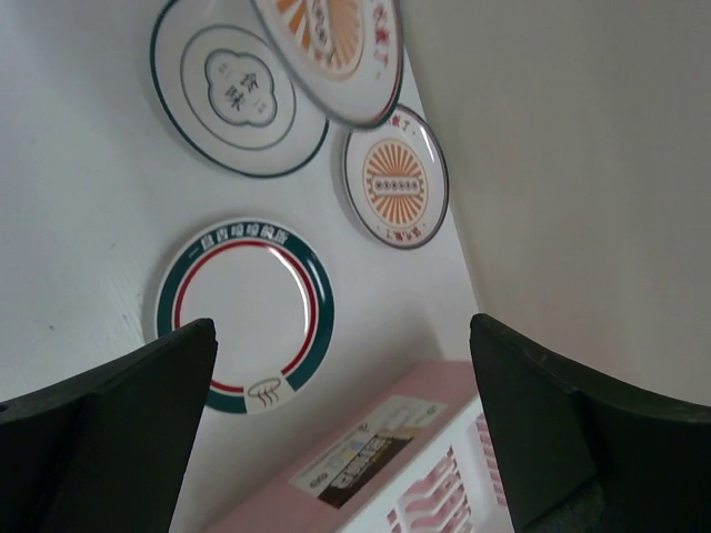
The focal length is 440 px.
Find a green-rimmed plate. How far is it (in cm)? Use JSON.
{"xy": [248, 274], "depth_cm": 41.5}
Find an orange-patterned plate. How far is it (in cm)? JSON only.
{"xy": [396, 177], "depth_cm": 54.1}
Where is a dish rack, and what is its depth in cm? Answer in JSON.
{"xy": [371, 496], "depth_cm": 31.6}
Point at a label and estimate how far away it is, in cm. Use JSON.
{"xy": [334, 478], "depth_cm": 37.6}
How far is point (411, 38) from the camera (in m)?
0.564
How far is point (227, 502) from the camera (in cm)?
39.5
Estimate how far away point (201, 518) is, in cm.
38.0
